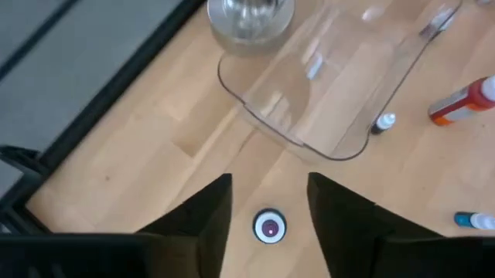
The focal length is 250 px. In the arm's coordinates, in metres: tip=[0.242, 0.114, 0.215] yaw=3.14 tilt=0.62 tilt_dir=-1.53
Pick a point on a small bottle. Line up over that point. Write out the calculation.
Small bottle: at (472, 100)
Where the gripper would land: (264, 203)
Offset right in the image ≈ 0.234 m
Offset up in the image ≈ 0.107 m
Image right, in the arm's axes = (cos(yaw), sin(yaw)) = (cos(3.14), sin(3.14)) = (-1.000, 0.002)
Image up, in the arm's axes = (-sin(yaw), cos(yaw)) = (-0.002, -1.000)
Move = offset right * image right + offset up * image up = 0.234 * (-1.000, 0.002) + 0.107 * (-0.002, -1.000) = (-0.234, -0.107) m
Goal = tip + move = (0.242, 0.114) + (-0.234, -0.107) = (0.008, 0.007) m
Distance to move = sqrt((-0.234)^2 + (-0.107)^2) = 0.257 m
Already lined up (within 0.02 m)? 0.257 >= 0.02, so no
